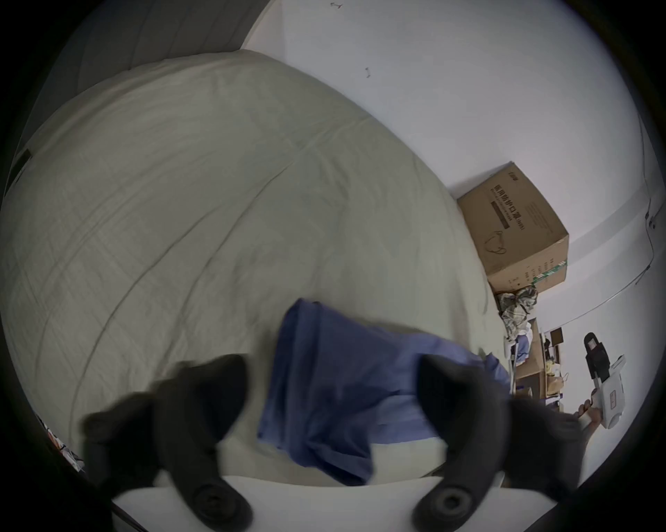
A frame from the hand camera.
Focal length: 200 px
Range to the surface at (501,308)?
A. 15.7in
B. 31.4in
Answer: B
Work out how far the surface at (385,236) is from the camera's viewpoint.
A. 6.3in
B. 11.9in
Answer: B
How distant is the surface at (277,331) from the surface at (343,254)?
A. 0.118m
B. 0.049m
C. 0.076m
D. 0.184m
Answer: A
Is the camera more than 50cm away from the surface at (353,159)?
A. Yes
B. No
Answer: B
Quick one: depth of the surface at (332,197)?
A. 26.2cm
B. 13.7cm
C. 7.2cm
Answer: A
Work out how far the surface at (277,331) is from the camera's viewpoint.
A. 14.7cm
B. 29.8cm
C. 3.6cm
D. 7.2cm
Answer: A
